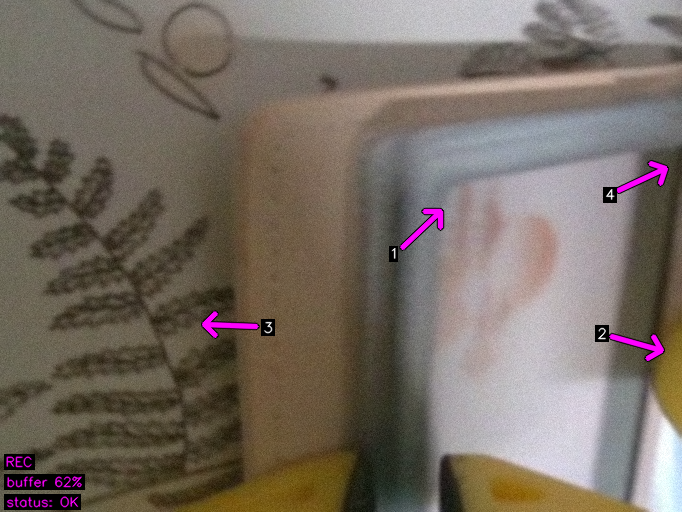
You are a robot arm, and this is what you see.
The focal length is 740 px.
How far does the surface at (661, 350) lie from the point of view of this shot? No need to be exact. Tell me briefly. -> Maybe 117 mm.
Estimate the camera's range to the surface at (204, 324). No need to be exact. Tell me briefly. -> Somewhere near 85 mm.
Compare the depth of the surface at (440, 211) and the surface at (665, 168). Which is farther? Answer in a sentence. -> The surface at (665, 168) is the more distant one.
